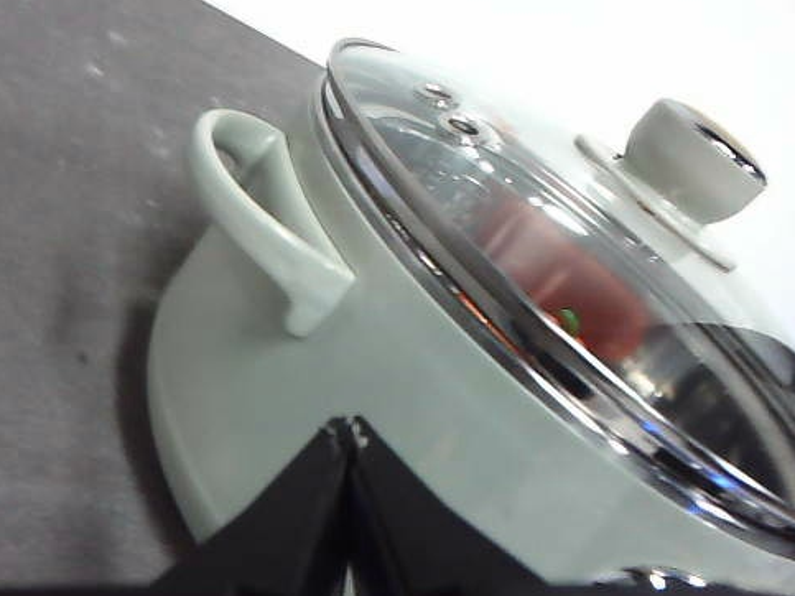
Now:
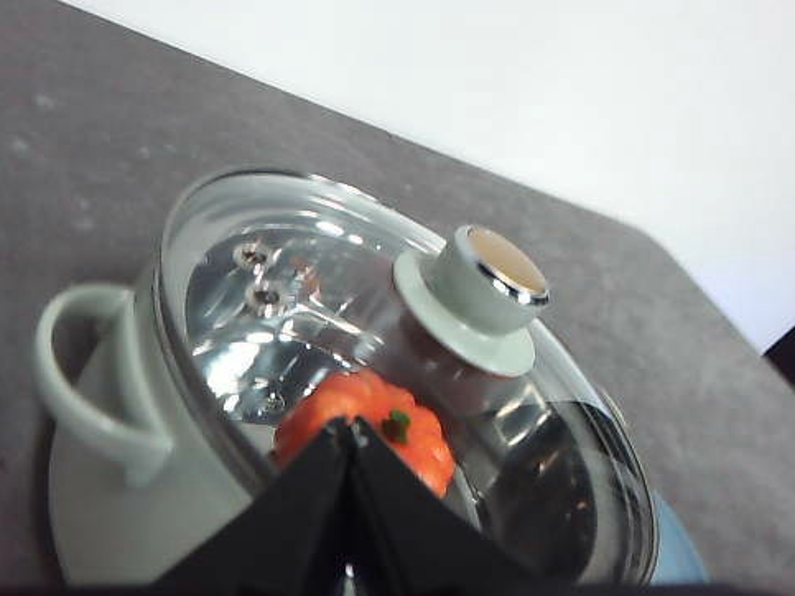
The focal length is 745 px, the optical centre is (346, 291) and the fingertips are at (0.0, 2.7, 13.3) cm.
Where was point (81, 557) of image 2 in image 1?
[200, 435]
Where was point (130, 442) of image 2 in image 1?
[306, 259]
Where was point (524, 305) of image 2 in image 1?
[748, 173]
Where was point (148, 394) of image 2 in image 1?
[317, 221]
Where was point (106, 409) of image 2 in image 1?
[279, 221]
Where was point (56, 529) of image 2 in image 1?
[161, 413]
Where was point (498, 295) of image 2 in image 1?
[720, 158]
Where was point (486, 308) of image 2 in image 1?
[700, 175]
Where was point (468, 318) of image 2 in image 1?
[672, 190]
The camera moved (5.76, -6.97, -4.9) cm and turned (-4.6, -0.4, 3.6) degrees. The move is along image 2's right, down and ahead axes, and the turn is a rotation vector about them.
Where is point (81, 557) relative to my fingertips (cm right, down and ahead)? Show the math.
Same point in image 1: (200, 435)
Lens distortion: small
With the camera's turn undone = (200, 435) rotated by (4.6, 0.4, -3.6) degrees = (215, 382)
Parallax in y = 382 − 557 = -175 px
Pixels from centre = 382 − 291 = 91 px
Depth = (focal length × move down − pixels from centre × move ahead) ÷ parallax = (745 × (-6.97) − 91 × (-4.9)) ÷ (-175) = (-5192.65 − (-445.9)) ÷ (-175) = -4746.75 ÷ (-175) = 27.1 cm
Right of the camera = (x − centre x) × depth ÷ focal length = (81 − 346) × 27.1 ÷ 745 = -9.6 cm
Down from the camera = (y − centre y) × depth ÷ focal length = (557 − 291) × 27.1 ÷ 745 = 9.7 cm
From the fingertips = (right, down, depth) − fingertips = (-9.6, 9.7, 27.1) − (0.0, 2.7, 13.3) = (-9.6, 7.0, 13.8) cm
Would closing now pinch that exact spot? no
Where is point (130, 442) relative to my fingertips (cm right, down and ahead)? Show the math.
Same point in image 1: (306, 259)
Lens distortion: small
With the camera's turn undone = (306, 259) rotated by (4.6, 0.4, -3.6) degrees = (307, 201)
Parallax in y = 201 − 442 = -241 px
Pixels from centre = 201 − 291 = -90 px
Depth = (focal length × move down − pixels from centre × move ahead) ÷ parallax = (745 × (-6.97) − (-90) × (-4.9)) ÷ (-241) = (-5192.65 − 441) ÷ (-241) = -5633.65 ÷ (-241) = 23.4 cm
Right of the camera = (x − centre x) × depth ÷ focal length = (130 − 346) × 23.4 ÷ 745 = -6.8 cm
Down from the camera = (y − centre y) × depth ÷ focal length = (442 − 291) × 23.4 ÷ 745 = 4.7 cm
From the fingertips = (right, down, depth) − fingertips = (-6.8, 4.7, 23.4) − (0.0, 2.7, 13.3) = (-6.8, 2.0, 10.1) cm
Would closing now pinch that exact spot? no
